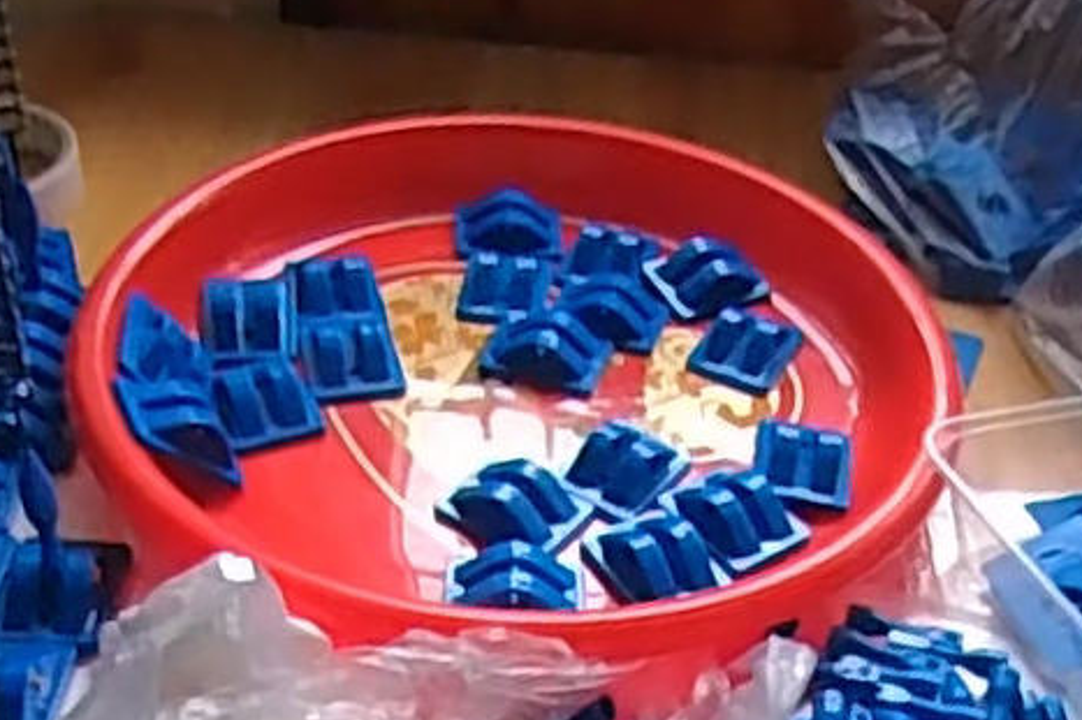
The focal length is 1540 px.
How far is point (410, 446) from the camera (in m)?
0.518
